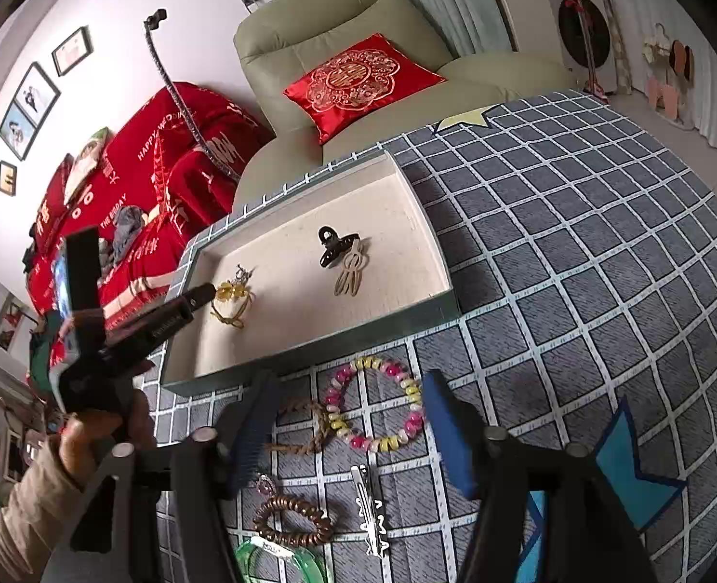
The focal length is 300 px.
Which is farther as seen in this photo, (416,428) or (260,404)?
(416,428)

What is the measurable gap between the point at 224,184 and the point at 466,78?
0.773 meters

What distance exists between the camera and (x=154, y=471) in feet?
0.182

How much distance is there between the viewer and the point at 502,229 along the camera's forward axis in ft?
0.734

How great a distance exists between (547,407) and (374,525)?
12.4cm

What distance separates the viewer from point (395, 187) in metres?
0.313

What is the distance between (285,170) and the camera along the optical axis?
658 mm

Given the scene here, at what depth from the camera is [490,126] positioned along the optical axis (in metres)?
0.318

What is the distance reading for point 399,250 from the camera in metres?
0.255

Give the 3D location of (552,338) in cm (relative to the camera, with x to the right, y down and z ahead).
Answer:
(12.6, 2.9, 16.0)

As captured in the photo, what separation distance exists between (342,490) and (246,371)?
0.120m

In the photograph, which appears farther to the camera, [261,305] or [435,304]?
[261,305]

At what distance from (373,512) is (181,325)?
0.180 m

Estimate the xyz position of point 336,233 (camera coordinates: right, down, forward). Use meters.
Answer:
(-0.020, -0.054, 0.275)

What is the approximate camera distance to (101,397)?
122 millimetres

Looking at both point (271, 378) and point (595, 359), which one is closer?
point (271, 378)

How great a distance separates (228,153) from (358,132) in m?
0.615

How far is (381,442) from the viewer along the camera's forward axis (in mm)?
166

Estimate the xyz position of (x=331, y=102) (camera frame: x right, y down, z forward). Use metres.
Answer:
(-0.075, -0.552, 0.739)

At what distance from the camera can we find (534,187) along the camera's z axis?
0.234m

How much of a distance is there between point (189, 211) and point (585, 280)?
0.983 metres

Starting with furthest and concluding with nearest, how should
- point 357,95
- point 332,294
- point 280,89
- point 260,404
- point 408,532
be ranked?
point 280,89 → point 357,95 → point 332,294 → point 408,532 → point 260,404

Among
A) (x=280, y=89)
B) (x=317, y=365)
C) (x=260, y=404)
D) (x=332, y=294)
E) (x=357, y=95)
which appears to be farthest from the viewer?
(x=280, y=89)
